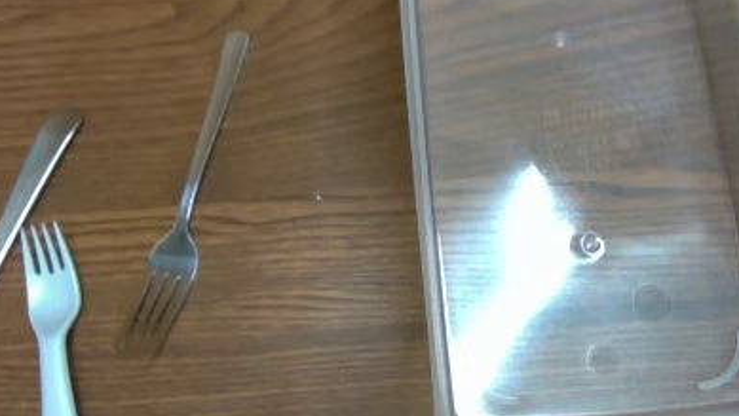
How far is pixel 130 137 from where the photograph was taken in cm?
34.0

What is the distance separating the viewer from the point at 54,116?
1.129ft

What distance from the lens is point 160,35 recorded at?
0.359 meters

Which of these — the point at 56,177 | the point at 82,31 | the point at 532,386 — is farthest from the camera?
the point at 82,31

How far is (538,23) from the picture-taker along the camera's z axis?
35.2 cm

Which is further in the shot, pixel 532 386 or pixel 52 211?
pixel 52 211

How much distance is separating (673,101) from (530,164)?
90mm

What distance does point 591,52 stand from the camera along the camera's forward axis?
1.131ft

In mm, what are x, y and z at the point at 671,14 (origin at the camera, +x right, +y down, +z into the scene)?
(175, -112, 350)

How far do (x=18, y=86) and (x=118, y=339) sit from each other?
15.4 centimetres

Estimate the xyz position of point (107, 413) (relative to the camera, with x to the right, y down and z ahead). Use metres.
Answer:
(-0.124, 0.098, 0.296)

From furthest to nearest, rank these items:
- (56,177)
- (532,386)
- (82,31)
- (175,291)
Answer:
1. (82,31)
2. (56,177)
3. (175,291)
4. (532,386)

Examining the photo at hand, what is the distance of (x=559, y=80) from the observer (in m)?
0.340

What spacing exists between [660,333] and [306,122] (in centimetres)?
21.3

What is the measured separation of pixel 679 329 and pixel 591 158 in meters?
0.099

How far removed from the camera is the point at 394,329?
302mm

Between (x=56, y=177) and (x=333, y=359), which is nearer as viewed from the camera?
(x=333, y=359)

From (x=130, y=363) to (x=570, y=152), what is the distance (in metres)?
0.248

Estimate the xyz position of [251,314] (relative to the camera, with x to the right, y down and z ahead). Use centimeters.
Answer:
(-5.8, 5.3, 30.7)

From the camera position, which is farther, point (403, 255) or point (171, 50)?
point (171, 50)

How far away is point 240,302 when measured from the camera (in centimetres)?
30.9

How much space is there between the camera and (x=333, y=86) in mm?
345

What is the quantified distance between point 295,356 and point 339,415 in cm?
3.5
